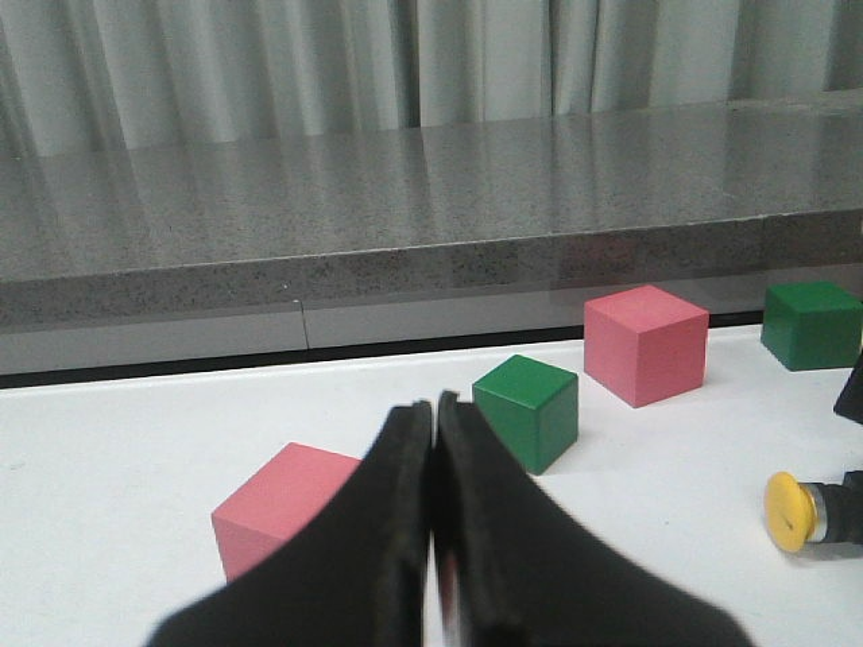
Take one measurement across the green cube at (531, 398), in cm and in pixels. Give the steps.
Physical size ≈ 6.5 cm
Opposite edges: (504, 362), (567, 446)
Size in the image = √((567 − 504)² + (446 − 362)²) = 105 px
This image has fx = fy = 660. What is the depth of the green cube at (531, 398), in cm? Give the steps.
Depth = focal length × physical size / size in the image = 660 × 6.5 / 105 = 40.9 cm
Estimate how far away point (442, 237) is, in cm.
53.7
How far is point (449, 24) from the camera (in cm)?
113.0
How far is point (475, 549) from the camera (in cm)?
6.9
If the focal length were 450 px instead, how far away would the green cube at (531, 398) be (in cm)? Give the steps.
Depth = focal length × physical size / size in the image = 450 × 6.5 / 105 = 27.9 cm
